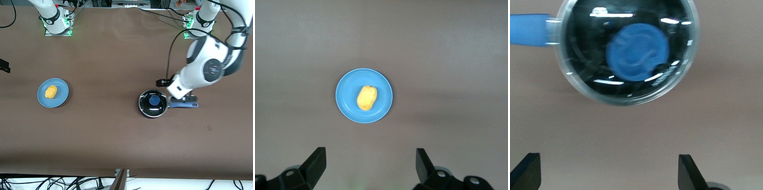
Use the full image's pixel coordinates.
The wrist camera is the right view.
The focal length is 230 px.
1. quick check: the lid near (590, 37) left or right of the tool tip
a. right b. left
b
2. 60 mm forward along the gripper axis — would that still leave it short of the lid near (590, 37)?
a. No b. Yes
b
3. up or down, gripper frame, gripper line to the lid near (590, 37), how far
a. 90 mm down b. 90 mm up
b
